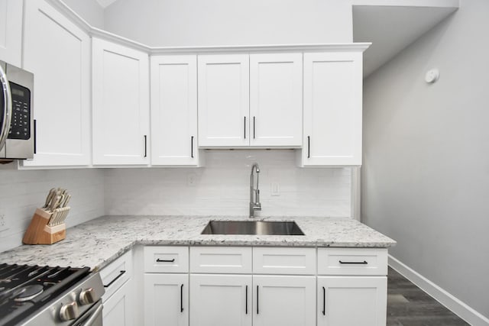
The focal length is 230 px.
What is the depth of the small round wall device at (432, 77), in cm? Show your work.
Opposite edges: (432, 68), (432, 83)
Actual size ≈ 16.5 cm
Size in pixels = 83 - 68 = 15 px
Distance from the camera = focal length · actual size / size in pixels = 230 · 16.5 / 15 = 253.0 cm
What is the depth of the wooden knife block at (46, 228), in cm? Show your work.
Opposite edges: (23, 235), (66, 235)
Actual size ≈ 26.0 cm
Size in pixels = 66 - 23 = 43 px
Distance from the camera = focal length · actual size / size in pixels = 230 · 26.0 / 43 = 139.1 cm
